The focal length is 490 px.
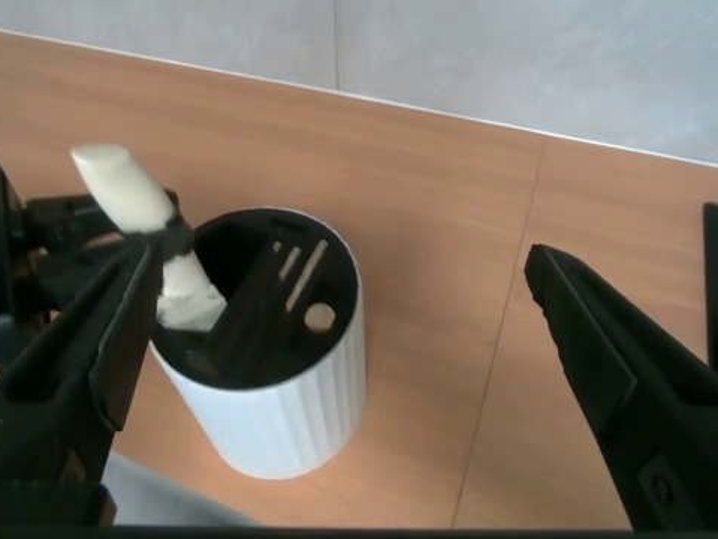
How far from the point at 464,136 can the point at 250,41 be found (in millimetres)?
382

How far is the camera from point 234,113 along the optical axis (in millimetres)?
815

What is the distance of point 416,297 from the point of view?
23.06 inches

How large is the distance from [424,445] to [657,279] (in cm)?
34.6

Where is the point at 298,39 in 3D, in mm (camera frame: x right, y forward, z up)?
(-96, 754, 361)

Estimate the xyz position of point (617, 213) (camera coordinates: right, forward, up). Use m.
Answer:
(0.334, 0.665, 0.073)

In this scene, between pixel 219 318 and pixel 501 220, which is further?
pixel 501 220

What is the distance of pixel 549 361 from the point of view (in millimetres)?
534

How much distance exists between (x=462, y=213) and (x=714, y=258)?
0.292 metres

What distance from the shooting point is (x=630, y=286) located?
23.36 inches

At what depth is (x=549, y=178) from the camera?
0.705 m

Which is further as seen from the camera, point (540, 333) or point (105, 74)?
point (105, 74)

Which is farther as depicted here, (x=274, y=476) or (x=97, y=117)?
(x=97, y=117)

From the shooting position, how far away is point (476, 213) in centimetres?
66.7

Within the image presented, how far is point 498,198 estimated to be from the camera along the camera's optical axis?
0.684 meters

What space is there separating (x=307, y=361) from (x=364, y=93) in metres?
0.587

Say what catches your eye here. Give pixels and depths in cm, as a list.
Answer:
- holder (283,404): 33.7 cm

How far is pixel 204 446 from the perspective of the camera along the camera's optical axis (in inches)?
18.81
